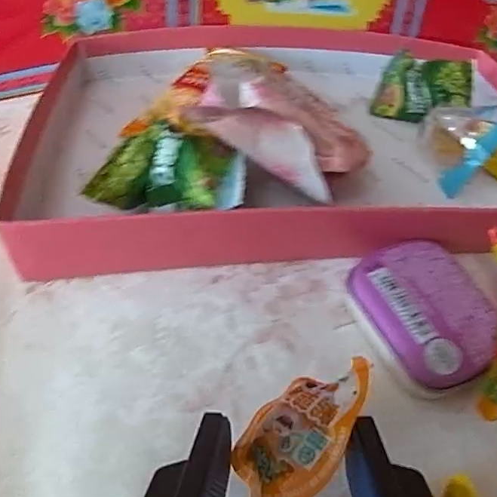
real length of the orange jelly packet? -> 4.1 cm or so.
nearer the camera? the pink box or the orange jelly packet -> I'd say the orange jelly packet.
